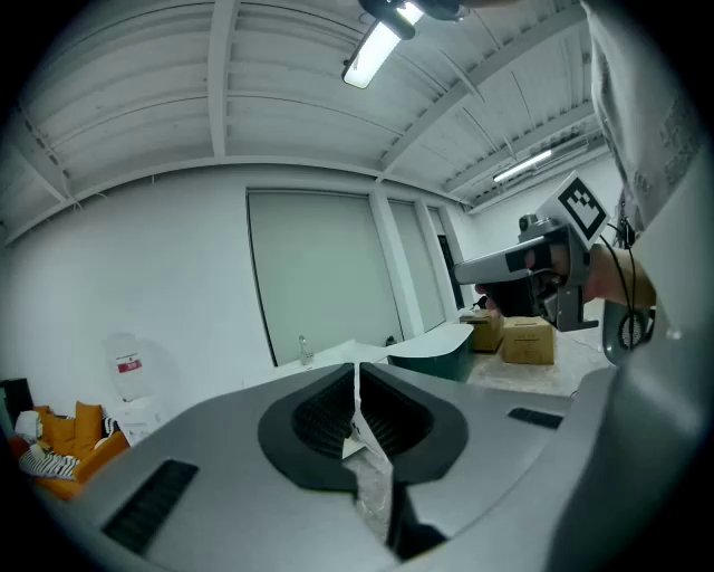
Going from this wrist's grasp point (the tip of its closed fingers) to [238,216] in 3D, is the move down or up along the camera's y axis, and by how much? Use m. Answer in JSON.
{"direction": "up", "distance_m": 0.667}

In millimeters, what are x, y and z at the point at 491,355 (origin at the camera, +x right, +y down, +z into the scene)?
(1769, 937, 1772)

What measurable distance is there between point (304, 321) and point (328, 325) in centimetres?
25.6

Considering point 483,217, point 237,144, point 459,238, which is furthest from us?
point 483,217

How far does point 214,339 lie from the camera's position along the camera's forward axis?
1.03 metres

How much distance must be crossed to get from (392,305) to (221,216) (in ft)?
6.90

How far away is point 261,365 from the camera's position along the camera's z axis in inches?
45.67

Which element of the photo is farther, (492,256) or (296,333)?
(296,333)

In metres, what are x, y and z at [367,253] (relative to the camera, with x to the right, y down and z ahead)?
(0.138, -0.402, 2.115)

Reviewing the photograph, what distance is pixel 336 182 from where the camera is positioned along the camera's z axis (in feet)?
6.11

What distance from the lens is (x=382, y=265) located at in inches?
86.52

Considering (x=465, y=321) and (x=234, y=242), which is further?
(x=465, y=321)

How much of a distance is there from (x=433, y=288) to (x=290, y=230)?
7.549ft

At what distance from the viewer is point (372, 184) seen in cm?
216.7

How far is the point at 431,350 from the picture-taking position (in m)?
1.34

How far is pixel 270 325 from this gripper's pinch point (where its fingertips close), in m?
1.53

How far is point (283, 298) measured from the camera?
1.50m

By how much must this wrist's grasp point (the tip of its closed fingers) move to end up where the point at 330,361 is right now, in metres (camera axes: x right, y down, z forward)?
(-0.223, 0.585, 1.210)

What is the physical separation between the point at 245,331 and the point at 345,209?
177.9 cm

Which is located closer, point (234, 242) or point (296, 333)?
point (234, 242)

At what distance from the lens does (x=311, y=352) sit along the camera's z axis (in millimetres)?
1326

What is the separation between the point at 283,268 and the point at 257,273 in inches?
10.02

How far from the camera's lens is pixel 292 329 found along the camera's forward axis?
4.870ft

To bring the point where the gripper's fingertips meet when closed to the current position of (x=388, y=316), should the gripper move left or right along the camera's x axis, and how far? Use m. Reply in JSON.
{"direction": "right", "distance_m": 0.397}

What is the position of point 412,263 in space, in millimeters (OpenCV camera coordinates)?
(854, -332, 2510)

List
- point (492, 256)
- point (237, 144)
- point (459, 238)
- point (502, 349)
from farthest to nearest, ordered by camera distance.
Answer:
point (459, 238), point (502, 349), point (237, 144), point (492, 256)

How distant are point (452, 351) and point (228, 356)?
1.78 m
